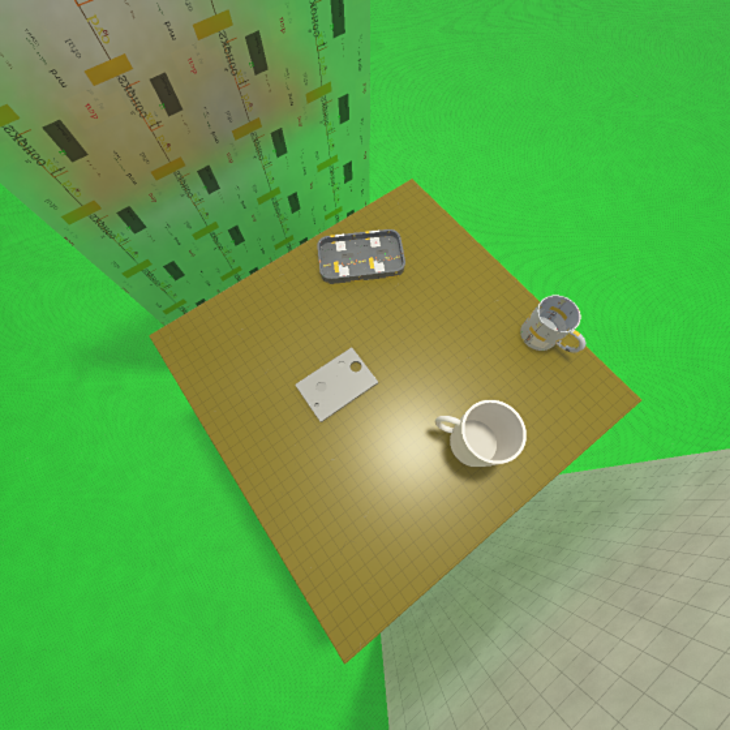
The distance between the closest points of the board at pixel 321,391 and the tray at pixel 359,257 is 15.8 centimeters.
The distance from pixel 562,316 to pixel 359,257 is 43.9 centimeters.
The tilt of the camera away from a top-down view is 20 deg.
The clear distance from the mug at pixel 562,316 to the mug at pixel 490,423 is 18.2 centimeters.
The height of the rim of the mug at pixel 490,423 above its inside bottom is 11.4 centimeters.
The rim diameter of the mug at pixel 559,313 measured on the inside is 7.4 centimeters.
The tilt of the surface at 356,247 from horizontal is 1 deg.
